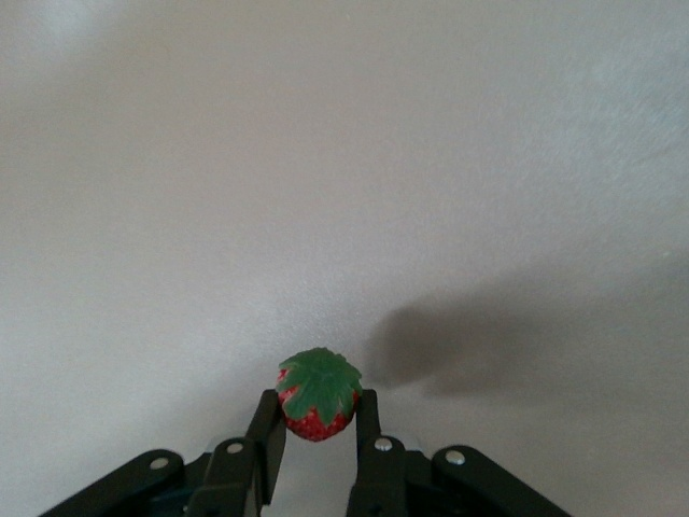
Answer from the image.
Input: Give a pixel on the strawberry, and its distance along the optical axis in centimetres.
Output: (319, 401), 14.1 centimetres
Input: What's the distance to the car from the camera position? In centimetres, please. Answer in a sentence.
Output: I can't tell, because I don't see any car.
Input: From this vantage point, how far off is the spot at pixel (451, 429)? In centimetres, please. Tell me briefly.
Output: Estimated at 18.2 centimetres.
Input: Please tell me the depth of the spot at pixel (518, 151) as seen from the camera. In centimetres, please. Tell me briefly.
Output: About 16.6 centimetres from the camera.
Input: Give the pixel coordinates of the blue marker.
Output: I can't answer that: there isn't a blue marker in the photo.
